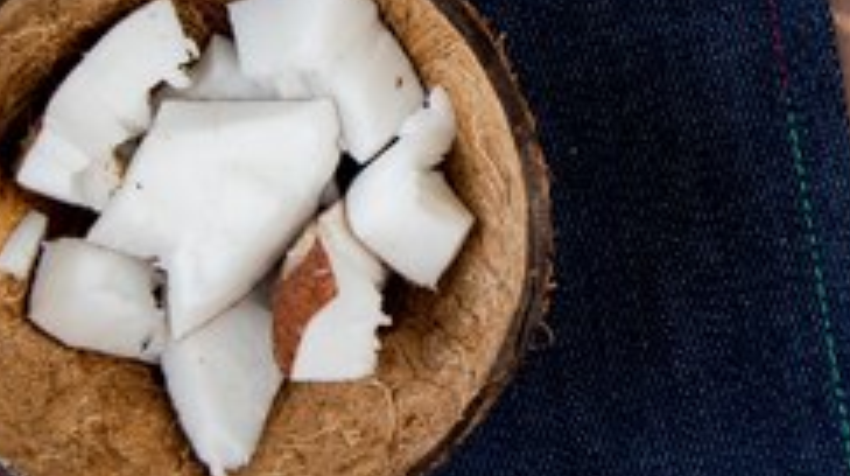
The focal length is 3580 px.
Please tell me the depth of the chopped coconut chunk @ x=222, y=197 as seen from the camera. Answer in inches. -> approx. 23.0 inches
camera to the coconut shell bowl @ x=120, y=404 distance pls
Answer in inches. -> approx. 23.4 inches
What distance is there between the coconut shell bowl @ x=120, y=404 and the chopped coconut chunk @ x=222, y=197, in inches? -> approx. 1.6 inches
If I drew a straight line from the surface at x=704, y=15 to the surface at x=634, y=463, how long would it be, in inches? -> approx. 3.2 inches
the camera and the surface at x=704, y=15 more than 10 inches apart? -> yep
